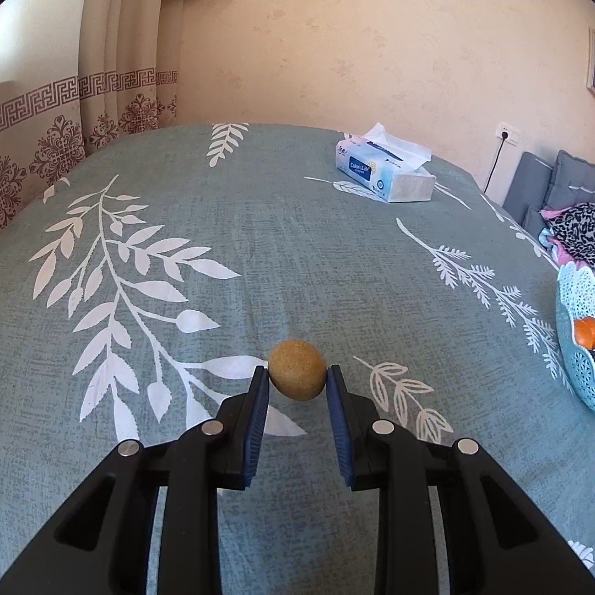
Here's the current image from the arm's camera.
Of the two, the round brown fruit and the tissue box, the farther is the tissue box.
